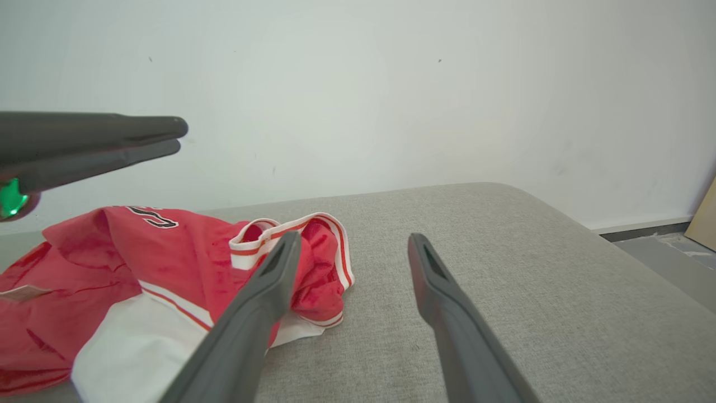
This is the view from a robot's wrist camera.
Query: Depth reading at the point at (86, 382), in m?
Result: 0.155 m
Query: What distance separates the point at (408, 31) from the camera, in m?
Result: 0.532 m
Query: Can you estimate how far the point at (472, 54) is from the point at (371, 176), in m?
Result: 0.327 m
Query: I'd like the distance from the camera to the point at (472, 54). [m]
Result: 0.561 m
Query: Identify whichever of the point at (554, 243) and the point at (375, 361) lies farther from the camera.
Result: the point at (554, 243)
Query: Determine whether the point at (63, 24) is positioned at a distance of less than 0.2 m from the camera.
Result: no
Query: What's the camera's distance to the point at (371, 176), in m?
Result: 0.652 m
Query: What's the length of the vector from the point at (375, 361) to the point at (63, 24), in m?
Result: 0.774 m
